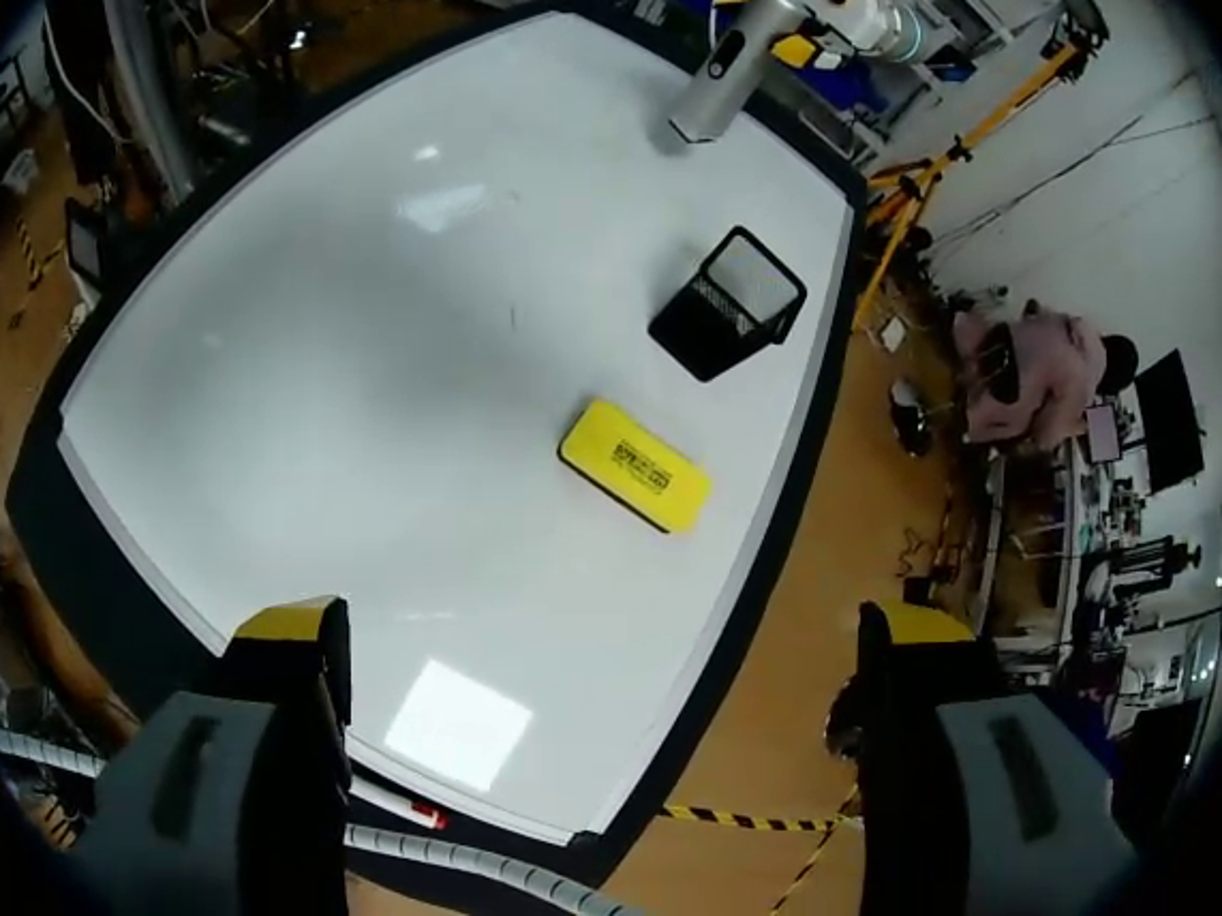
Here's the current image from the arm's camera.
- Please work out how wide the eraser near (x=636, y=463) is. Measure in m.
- Best guess: 0.053 metres.
